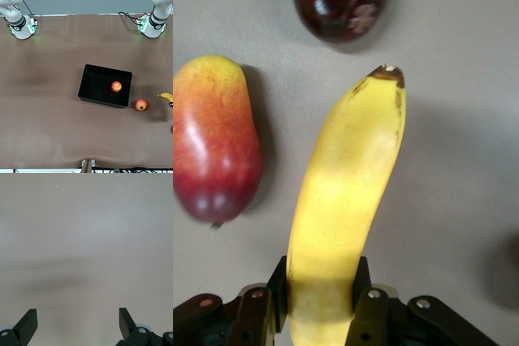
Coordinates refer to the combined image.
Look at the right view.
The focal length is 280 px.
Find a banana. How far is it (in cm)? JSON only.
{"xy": [350, 180], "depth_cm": 11.2}
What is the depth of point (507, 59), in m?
0.197
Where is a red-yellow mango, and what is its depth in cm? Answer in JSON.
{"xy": [210, 138], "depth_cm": 18.0}
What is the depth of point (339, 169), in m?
0.112
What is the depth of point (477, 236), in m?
0.232
